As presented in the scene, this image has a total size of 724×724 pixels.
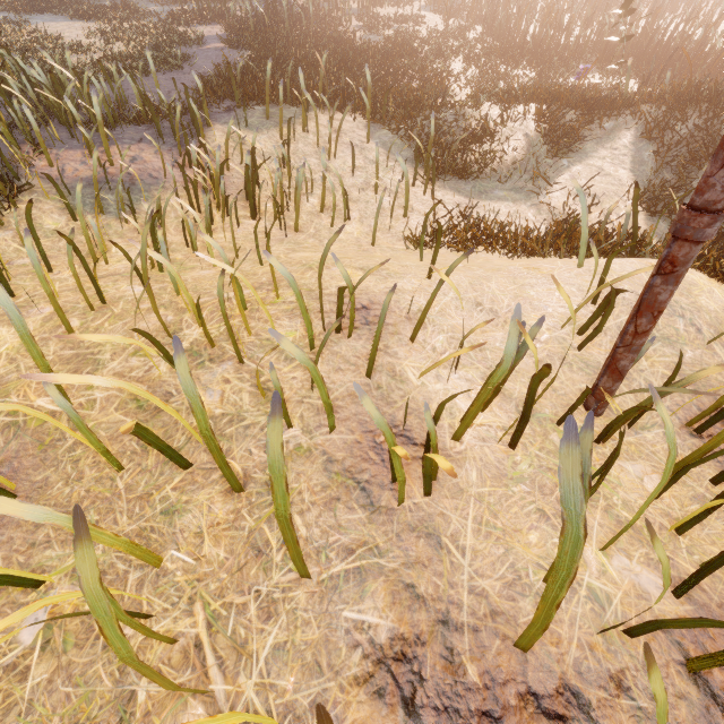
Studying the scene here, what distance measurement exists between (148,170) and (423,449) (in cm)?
731

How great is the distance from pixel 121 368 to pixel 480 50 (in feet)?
54.2

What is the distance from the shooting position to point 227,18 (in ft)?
48.1

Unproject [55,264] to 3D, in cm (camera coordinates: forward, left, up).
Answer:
(479, 405, 129)

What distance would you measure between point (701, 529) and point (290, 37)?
52.5ft

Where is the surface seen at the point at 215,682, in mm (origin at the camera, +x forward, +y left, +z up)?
(1611, 652, -1428)

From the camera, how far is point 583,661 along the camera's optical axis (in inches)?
60.1

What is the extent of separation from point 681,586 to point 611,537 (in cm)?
32

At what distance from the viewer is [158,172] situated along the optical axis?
6.67 metres

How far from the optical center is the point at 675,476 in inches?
88.3

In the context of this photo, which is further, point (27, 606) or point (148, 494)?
point (148, 494)

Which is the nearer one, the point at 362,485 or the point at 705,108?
the point at 362,485

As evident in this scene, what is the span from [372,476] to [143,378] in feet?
6.65

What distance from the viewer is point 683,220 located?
1921mm

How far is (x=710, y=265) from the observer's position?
435 centimetres

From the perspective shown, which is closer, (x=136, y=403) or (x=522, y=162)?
(x=136, y=403)

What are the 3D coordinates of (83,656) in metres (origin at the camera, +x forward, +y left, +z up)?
(1.75, 1.35, -1.43)

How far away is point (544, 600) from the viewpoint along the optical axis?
1.29m

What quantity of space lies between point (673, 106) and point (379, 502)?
10.4 meters

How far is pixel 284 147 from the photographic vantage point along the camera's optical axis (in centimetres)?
705

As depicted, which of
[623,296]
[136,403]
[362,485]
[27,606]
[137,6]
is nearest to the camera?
[27,606]

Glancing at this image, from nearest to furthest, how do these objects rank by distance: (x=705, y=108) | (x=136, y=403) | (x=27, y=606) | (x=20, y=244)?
(x=27, y=606) < (x=136, y=403) < (x=20, y=244) < (x=705, y=108)

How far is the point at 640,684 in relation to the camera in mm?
1489
